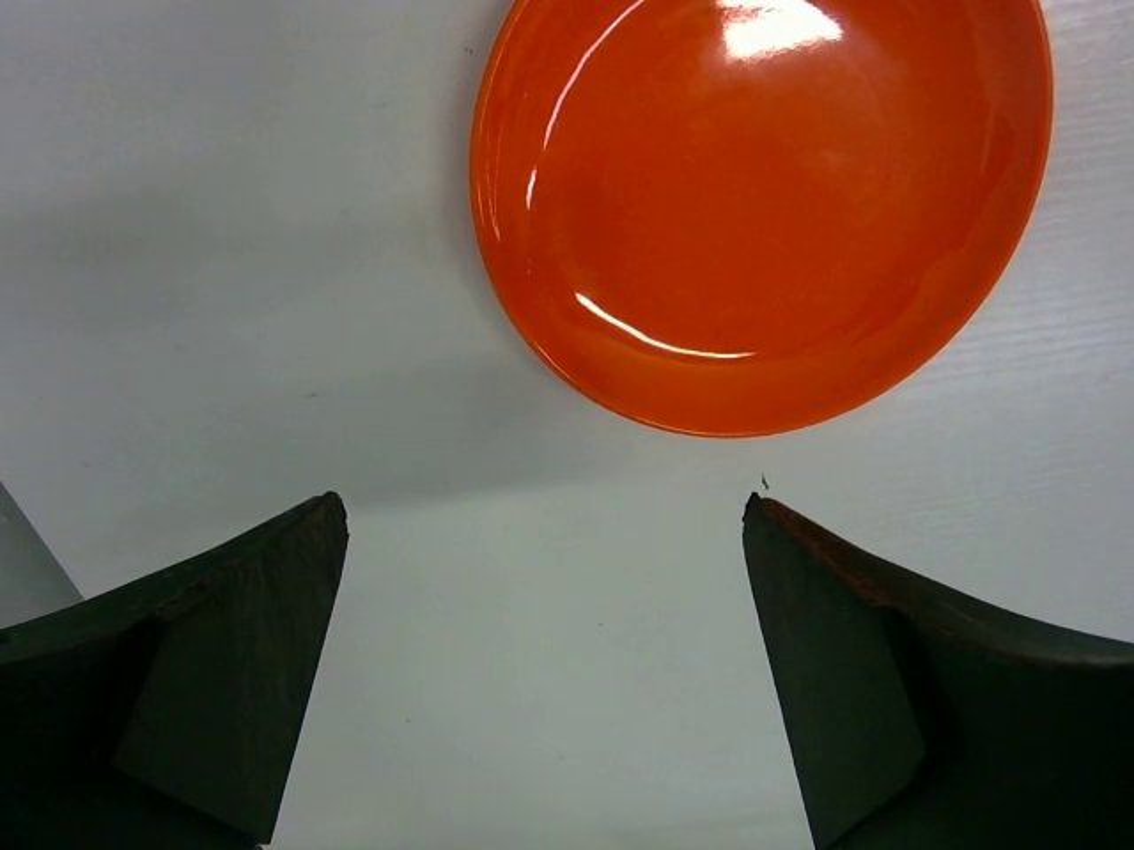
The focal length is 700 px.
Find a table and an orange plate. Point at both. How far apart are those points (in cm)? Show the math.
Table: pixel (215, 266), depth ~ 21.2 cm
Orange plate: pixel (762, 197), depth ~ 19.9 cm
Difference across the image ~ 16.5 cm
Depth difference = 21.2 - 19.9 = 1.3 cm
Distance = sqrt(difference across the image**2 + depth difference**2) = sqrt(16.5**2 + 1.3**2) = 16.6 cm
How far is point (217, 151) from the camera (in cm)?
19.6
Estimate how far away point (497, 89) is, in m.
0.180
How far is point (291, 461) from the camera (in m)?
0.245
